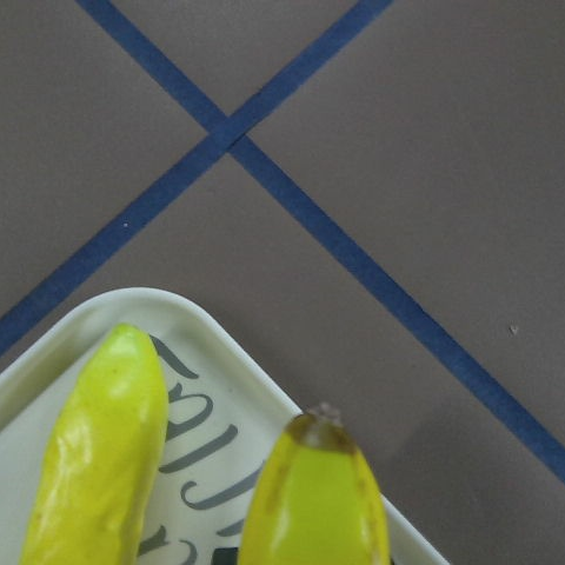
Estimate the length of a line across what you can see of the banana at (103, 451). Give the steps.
Physical span: about 3.3 cm
Endpoints: (49, 438), (158, 465)
Apparent span = sqrt((158 - 49)^2 + (465 - 438)^2) = 112 px
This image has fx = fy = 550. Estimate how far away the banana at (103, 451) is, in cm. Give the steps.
Distance = focal length * physical span / apparent span = 550 * 3.3 / 112 = 16.2 cm
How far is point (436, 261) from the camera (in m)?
0.207
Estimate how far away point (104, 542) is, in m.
0.156
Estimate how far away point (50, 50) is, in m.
0.214
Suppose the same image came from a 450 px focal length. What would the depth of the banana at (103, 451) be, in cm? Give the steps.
Distance = focal length * physical span / apparent span = 450 * 3.3 / 112 = 13.3 cm
